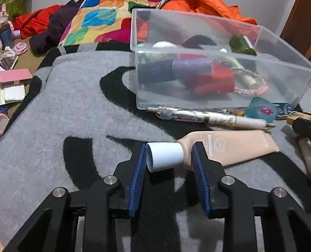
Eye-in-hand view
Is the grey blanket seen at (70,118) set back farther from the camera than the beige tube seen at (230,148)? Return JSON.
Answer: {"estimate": true}
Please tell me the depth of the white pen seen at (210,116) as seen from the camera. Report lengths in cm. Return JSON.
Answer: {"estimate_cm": 17.2}
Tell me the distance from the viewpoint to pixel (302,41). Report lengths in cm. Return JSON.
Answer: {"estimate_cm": 136.9}
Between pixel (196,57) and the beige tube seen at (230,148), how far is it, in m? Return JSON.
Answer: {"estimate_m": 0.085}
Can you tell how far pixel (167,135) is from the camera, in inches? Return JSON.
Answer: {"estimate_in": 6.6}
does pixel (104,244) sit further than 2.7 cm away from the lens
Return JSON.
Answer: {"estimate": true}
